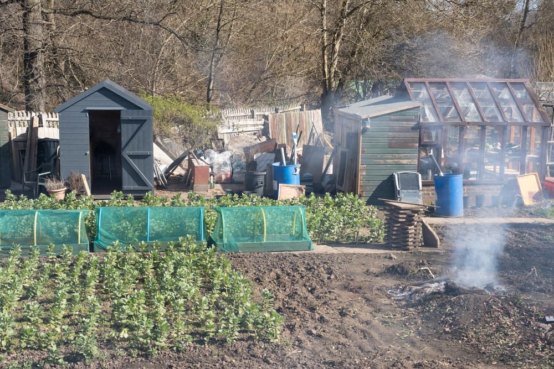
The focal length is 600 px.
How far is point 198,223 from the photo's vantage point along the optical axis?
10805mm

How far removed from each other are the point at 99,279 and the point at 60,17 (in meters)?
15.1

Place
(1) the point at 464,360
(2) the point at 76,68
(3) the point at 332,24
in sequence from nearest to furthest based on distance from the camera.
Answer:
(1) the point at 464,360 < (2) the point at 76,68 < (3) the point at 332,24

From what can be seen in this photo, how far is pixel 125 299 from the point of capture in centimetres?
771

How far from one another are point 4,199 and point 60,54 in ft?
22.6

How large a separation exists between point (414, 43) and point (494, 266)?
672 inches

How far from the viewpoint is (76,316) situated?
25.3 ft

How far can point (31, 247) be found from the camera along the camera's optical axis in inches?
385

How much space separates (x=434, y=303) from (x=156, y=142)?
44.4 feet

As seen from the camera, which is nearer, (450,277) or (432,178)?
(450,277)

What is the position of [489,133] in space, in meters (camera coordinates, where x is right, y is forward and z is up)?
(5.93, 16.67, 1.42)

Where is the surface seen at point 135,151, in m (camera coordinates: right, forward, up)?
(-3.63, 15.32, 0.84)

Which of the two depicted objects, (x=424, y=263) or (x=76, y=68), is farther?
(x=76, y=68)

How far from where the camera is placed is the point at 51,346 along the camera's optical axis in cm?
677

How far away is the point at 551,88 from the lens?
79.4 feet

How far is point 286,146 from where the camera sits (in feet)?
69.5

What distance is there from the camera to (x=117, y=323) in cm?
762

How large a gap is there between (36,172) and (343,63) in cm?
1479

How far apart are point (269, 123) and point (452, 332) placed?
16.8 m

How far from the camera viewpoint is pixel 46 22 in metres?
18.6

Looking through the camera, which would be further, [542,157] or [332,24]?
[332,24]

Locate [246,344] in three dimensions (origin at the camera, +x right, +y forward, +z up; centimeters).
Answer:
(-35, 701, -188)

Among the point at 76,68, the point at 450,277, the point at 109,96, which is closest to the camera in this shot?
the point at 450,277
